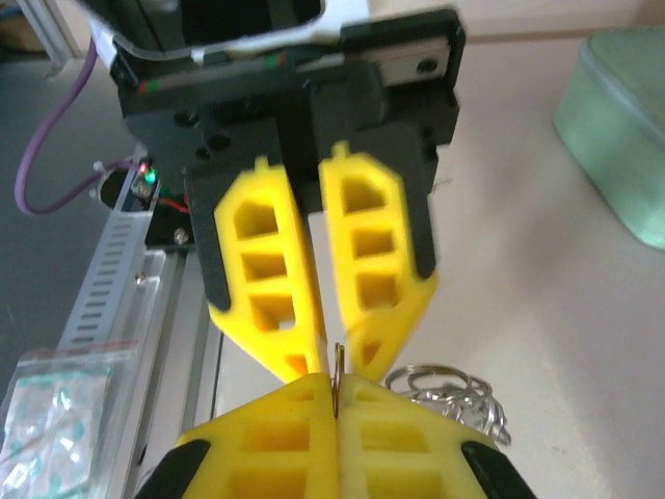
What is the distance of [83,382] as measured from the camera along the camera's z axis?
0.953ft

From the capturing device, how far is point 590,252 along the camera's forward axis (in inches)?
14.00

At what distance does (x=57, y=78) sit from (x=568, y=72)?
71.5 cm

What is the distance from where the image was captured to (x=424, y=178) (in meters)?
0.11

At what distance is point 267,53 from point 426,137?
2.33 inches

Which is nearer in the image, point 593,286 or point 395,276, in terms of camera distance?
point 395,276

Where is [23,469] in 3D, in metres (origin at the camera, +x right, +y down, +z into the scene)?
(-0.194, 0.139, 0.256)

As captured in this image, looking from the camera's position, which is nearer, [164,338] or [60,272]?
[164,338]

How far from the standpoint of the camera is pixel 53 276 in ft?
1.19

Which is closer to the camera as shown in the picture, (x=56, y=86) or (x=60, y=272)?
(x=60, y=272)

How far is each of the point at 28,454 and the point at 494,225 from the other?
399 millimetres

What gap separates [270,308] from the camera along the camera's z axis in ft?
0.37

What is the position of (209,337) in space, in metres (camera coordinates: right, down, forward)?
(-0.096, 0.069, 0.322)

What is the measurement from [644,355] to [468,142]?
0.27 meters

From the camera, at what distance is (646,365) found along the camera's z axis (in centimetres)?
29.1

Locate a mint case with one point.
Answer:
(618, 135)

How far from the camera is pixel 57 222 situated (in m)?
0.40

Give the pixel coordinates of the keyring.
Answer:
(449, 390)

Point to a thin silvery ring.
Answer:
[336,364]

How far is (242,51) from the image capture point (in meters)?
0.13
